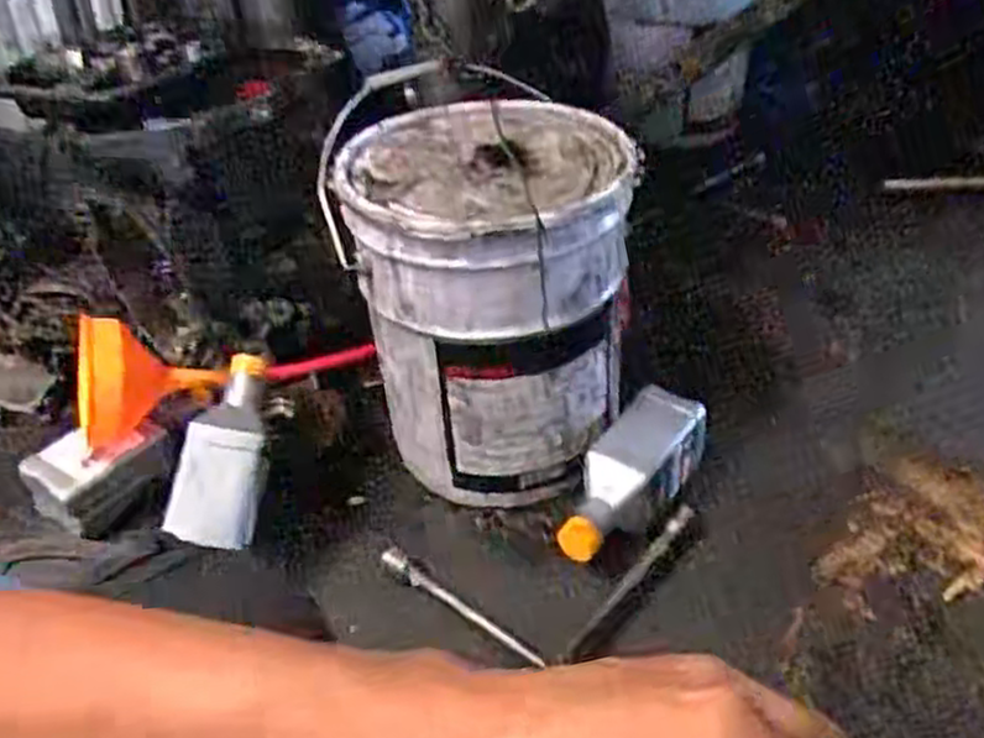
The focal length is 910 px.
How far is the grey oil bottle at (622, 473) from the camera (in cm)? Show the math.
Endpoints: (697, 402), (563, 553)
True size ≈ 22.0 cm
Size in pixels = √((697 − 563)² + (553 − 402)²) = 202 px
Distance = focal length × true size ÷ size in pixels = 910 × 22.0 ÷ 202 = 99.1 cm
